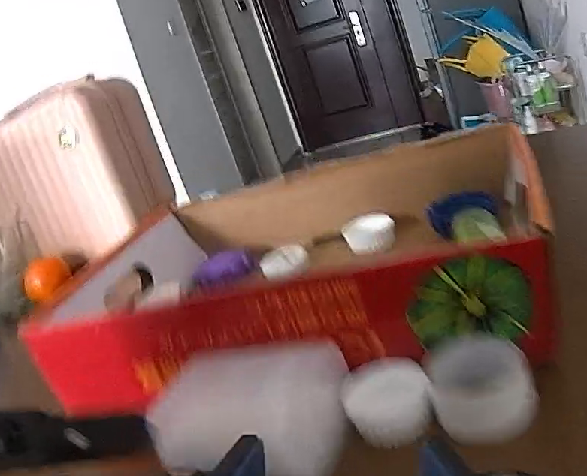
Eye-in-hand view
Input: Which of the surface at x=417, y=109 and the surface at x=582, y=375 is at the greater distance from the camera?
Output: surface at x=417, y=109
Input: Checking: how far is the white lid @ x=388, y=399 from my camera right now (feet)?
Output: 0.8
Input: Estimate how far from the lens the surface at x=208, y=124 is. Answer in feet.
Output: 11.2
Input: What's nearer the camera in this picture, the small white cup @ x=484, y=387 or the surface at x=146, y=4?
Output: small white cup @ x=484, y=387
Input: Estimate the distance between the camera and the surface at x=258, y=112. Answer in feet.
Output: 13.5
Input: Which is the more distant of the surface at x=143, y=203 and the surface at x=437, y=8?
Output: surface at x=437, y=8
